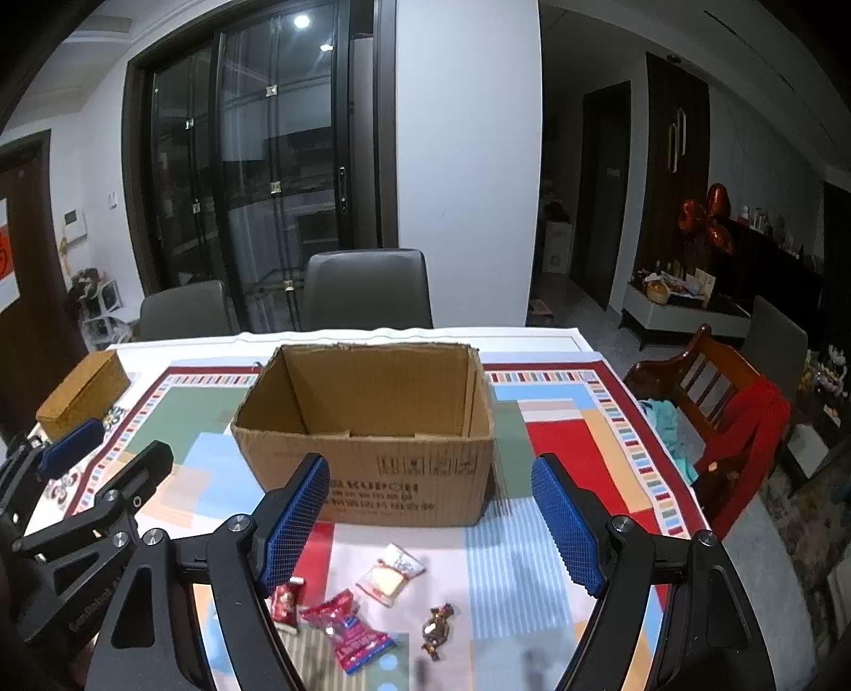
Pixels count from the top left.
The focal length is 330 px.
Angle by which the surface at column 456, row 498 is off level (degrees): 88
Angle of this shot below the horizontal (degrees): 30
